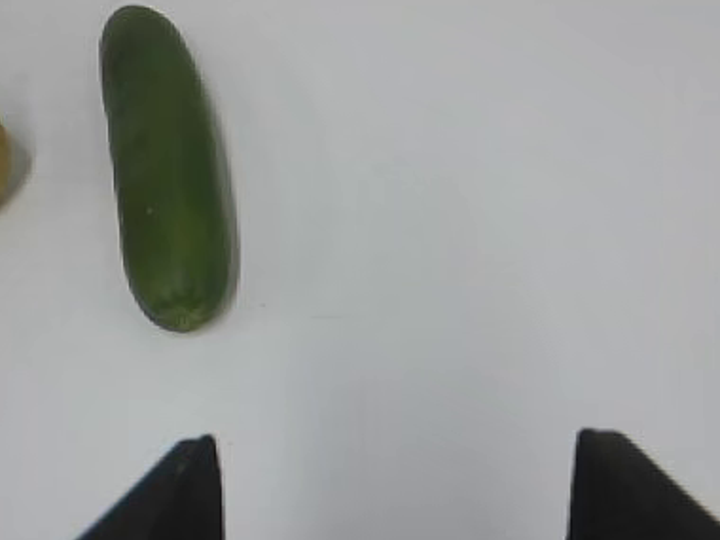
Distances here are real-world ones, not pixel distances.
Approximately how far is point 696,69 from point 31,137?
32.9 cm

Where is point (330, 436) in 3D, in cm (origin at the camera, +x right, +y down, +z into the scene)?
(-1.1, 6.3, 34.9)

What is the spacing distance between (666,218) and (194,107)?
0.707ft

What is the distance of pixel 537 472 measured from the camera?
345 millimetres

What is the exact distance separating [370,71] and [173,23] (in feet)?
0.334

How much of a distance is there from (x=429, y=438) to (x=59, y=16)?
285 mm

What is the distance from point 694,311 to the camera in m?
0.392

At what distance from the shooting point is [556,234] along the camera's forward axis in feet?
1.354

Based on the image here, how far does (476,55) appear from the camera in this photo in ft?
1.574

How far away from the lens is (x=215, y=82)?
455 mm

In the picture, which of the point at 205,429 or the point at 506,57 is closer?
the point at 205,429

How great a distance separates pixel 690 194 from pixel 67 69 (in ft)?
0.981

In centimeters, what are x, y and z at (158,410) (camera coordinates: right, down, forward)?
(-7.6, 5.3, 35.3)

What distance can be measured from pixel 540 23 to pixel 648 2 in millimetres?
67

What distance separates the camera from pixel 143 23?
42.0 cm

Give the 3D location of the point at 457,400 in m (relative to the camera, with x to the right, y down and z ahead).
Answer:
(0.038, 0.051, 0.361)

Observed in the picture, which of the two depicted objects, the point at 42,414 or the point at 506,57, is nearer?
the point at 42,414

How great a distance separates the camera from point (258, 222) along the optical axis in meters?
0.408

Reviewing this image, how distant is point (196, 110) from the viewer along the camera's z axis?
0.396 meters

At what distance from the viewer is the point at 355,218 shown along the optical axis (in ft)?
1.353
